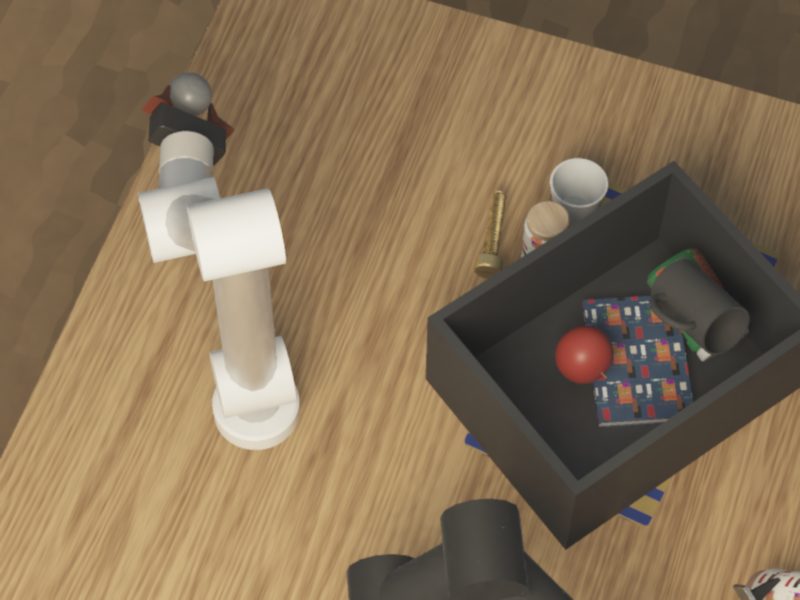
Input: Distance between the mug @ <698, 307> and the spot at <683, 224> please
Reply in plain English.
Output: That's roughly 0.6 feet.
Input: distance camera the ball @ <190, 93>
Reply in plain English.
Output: Roughly 8.7 feet.
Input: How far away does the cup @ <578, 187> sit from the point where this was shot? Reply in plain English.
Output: 9.6 feet or so.
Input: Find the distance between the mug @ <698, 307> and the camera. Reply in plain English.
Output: Estimated at 8.7 feet.
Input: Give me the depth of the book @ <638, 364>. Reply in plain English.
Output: About 9.1 feet.
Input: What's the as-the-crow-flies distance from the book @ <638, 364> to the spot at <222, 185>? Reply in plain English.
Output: Straight line: 2.1 feet.
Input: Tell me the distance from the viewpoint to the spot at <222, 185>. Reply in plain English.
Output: The camera is 9.6 feet from the spot at <222, 185>.
